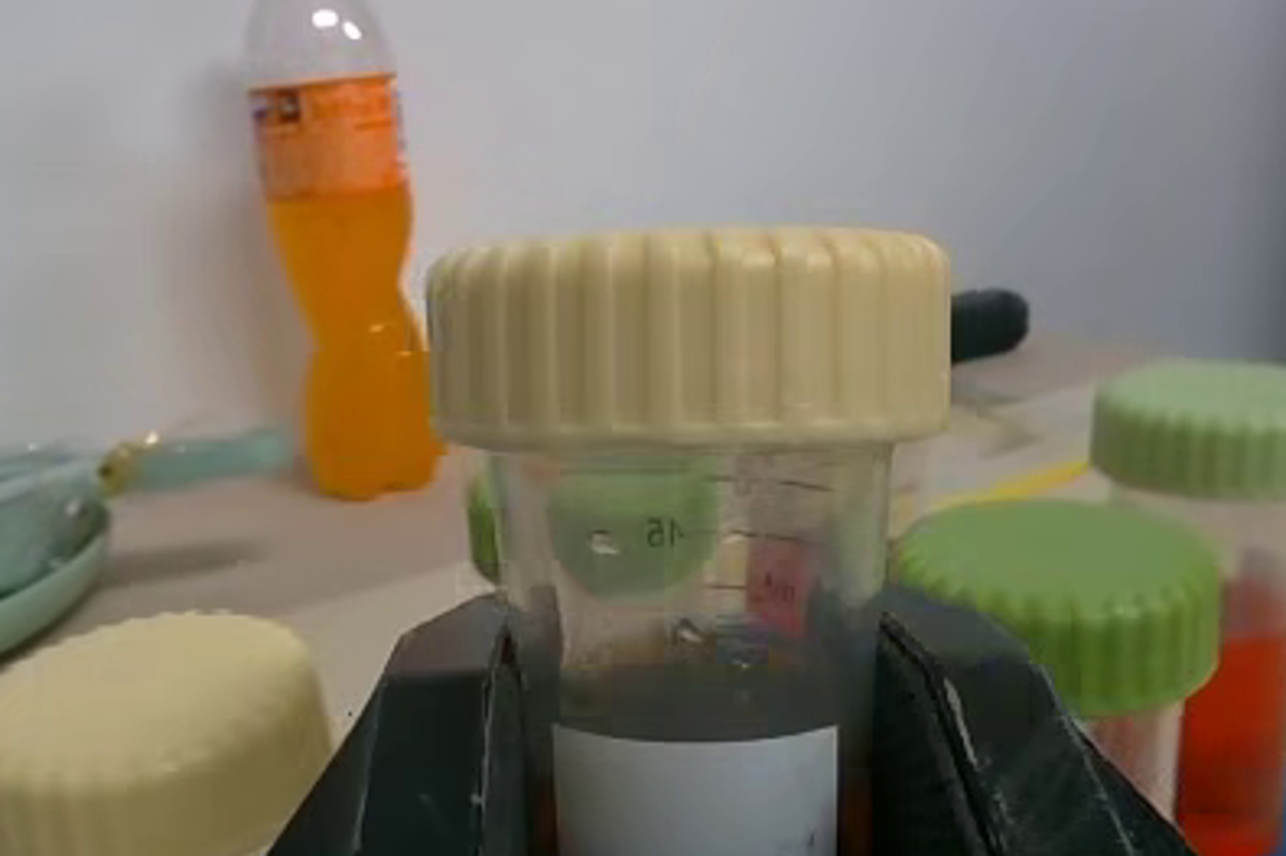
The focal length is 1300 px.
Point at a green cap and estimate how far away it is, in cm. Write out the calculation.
Location: (1105, 590)
Opposite edges: (976, 506), (1206, 676)
Size in pixels = sqrt((1206 - 976)^2 + (676 - 506)^2) = 286 px
True size: about 3.1 cm
Depth = focal length * true size / size in pixels = 1300 * 3.1 / 286 = 14.1 cm
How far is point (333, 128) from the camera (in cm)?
52.5
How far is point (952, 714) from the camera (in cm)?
7.5
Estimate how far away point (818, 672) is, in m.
0.08
